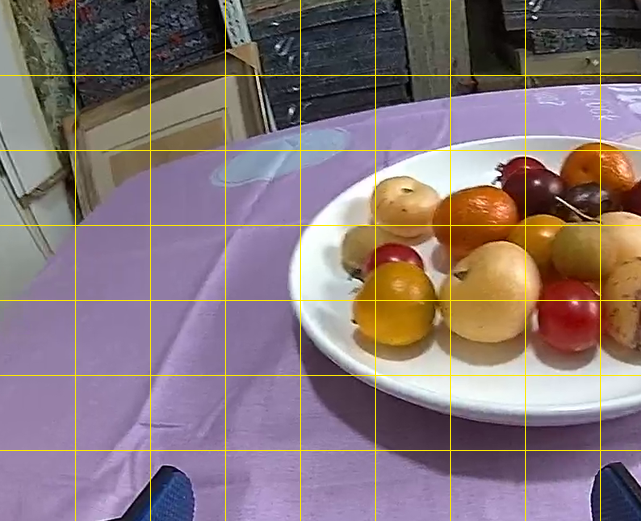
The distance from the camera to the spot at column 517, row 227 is 9.1 inches.
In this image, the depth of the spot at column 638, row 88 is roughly 20.5 inches.
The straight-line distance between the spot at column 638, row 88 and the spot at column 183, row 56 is 48.1 inches.
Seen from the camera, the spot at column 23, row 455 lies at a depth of 9.9 inches.
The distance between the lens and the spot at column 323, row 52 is 49.6 inches.
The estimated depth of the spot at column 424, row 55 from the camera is 48.4 inches.
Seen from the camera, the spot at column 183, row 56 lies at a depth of 53.4 inches.
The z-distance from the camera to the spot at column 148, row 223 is 19.8 inches.
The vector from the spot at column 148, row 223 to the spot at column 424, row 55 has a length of 39.0 inches.
